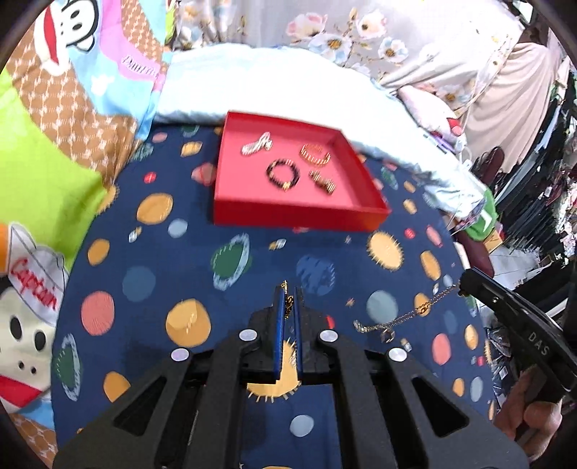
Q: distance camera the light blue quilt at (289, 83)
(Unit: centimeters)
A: 58.8 centimeters
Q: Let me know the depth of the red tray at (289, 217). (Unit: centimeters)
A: 27.1 centimeters
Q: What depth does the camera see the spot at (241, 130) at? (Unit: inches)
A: 15.5 inches
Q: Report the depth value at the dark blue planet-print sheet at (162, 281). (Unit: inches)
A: 8.0 inches
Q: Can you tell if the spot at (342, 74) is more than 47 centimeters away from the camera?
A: Yes
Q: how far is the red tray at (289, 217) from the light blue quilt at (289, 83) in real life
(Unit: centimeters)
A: 55.7 centimeters
